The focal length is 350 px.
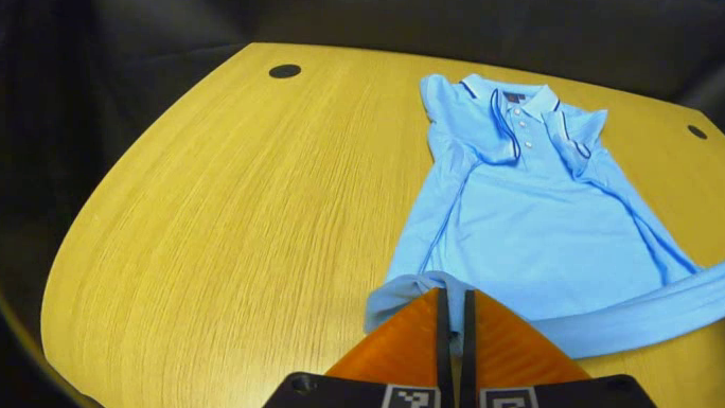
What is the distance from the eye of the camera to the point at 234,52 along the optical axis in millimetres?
592

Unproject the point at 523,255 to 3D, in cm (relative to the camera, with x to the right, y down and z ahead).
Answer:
(13.5, 5.5, 26.7)

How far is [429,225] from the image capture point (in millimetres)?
287

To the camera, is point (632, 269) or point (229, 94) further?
point (229, 94)

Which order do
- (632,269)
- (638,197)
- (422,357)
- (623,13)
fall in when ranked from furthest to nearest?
(623,13), (638,197), (632,269), (422,357)

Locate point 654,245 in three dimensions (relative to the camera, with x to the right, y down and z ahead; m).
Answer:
(0.283, 0.061, 0.246)

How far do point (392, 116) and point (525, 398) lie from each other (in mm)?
408

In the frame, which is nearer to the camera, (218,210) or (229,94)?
(218,210)

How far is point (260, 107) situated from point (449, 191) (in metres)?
0.293

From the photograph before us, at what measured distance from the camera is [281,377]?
20.9 centimetres

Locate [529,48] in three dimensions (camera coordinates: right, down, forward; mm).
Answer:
(294, -326, 505)

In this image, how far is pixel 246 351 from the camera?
0.730 feet

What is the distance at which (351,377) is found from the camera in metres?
0.089

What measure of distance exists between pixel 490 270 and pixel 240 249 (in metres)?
0.214

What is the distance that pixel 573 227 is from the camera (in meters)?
0.282

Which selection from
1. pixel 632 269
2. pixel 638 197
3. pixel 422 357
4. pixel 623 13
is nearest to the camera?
pixel 422 357

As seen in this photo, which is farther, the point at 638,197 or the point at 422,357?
the point at 638,197

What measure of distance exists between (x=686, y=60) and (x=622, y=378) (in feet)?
2.695

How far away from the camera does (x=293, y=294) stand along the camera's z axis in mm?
258

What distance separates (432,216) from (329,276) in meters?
0.107

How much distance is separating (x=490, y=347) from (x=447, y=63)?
0.587 metres

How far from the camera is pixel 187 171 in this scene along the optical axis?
13.84 inches

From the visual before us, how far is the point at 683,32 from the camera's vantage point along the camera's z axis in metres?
0.367
